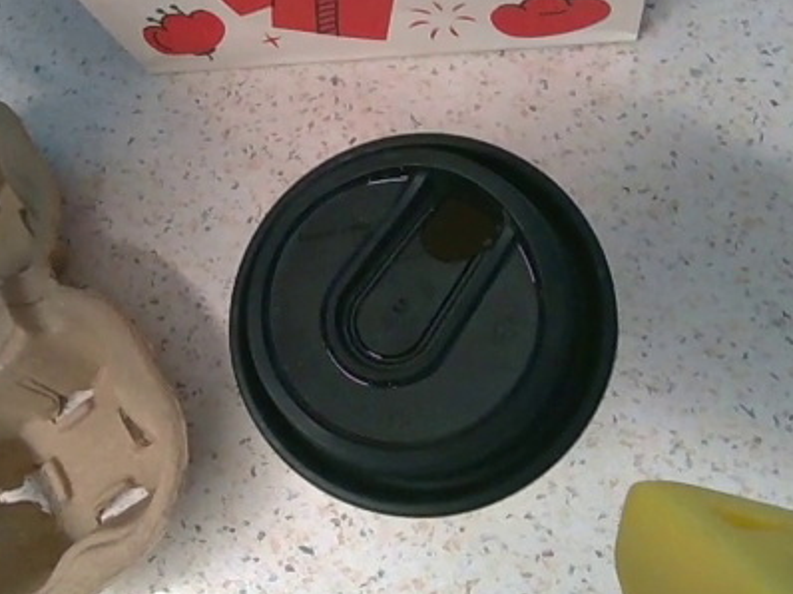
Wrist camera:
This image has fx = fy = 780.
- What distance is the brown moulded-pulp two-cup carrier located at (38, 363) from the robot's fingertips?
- 23 cm
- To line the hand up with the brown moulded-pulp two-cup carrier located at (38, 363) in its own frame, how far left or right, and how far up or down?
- left by 10 cm; down by 11 cm
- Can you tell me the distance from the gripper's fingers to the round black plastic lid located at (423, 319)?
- 8 cm
